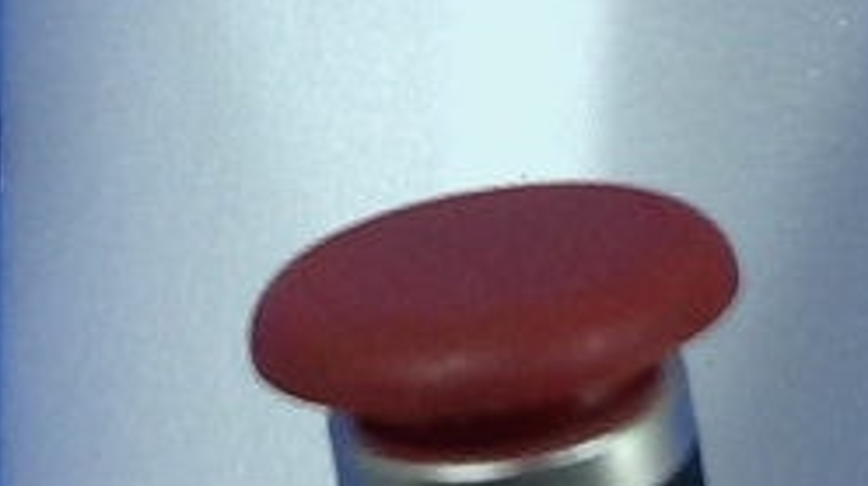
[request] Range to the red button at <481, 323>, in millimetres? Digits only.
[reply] 129
